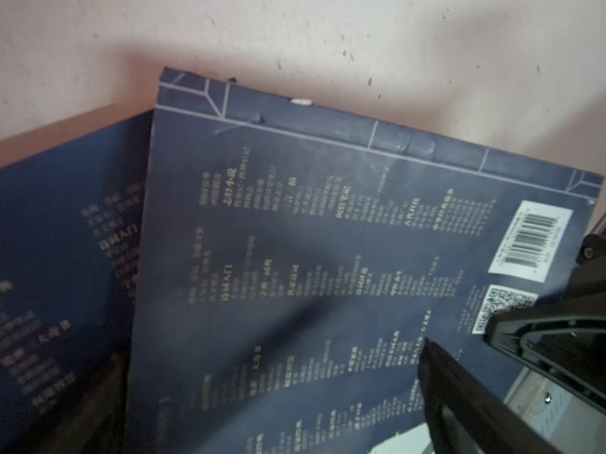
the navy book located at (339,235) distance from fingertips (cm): 4
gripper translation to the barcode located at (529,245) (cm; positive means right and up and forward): [12, 0, 5]
